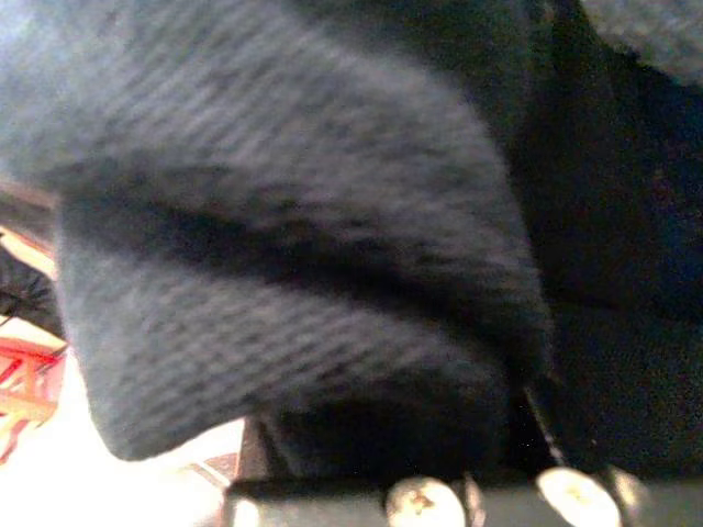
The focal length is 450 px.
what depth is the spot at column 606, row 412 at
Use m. 0.066 m.
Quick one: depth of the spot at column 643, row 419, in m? 0.066 m.
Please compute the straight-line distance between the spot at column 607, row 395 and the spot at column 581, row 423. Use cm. 0.6 cm.
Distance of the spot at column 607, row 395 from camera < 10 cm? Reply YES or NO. YES.
